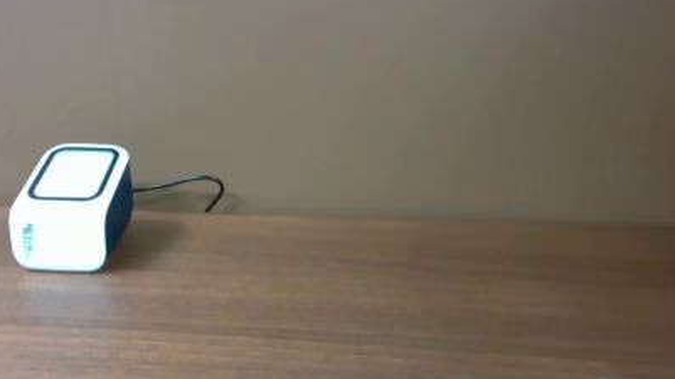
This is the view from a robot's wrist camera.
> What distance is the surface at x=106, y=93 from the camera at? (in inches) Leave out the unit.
23.3
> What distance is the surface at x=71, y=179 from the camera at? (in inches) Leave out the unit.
20.1
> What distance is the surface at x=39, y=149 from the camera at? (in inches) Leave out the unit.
24.1
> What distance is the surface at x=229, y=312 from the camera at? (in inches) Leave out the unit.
17.6
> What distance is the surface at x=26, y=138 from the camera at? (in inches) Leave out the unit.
23.9
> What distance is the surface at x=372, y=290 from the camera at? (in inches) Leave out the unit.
19.3
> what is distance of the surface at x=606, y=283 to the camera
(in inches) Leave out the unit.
20.7
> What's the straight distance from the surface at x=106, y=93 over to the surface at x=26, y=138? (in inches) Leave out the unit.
4.5
